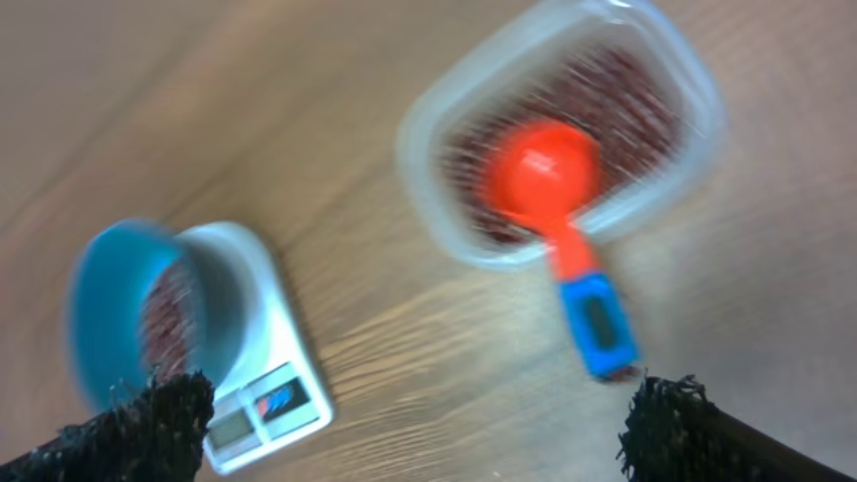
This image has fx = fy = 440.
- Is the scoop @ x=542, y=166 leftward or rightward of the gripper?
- Right, that's it.
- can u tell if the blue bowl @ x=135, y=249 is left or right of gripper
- The blue bowl @ x=135, y=249? left.
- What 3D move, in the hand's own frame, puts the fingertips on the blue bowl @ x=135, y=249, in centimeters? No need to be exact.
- Move 26 centimeters to the left, 10 centimeters down and 27 centimeters forward.
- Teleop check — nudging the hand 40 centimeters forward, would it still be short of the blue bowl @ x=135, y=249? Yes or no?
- no
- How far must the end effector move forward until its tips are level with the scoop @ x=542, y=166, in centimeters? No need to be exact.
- 18 centimeters in the pointing direction.
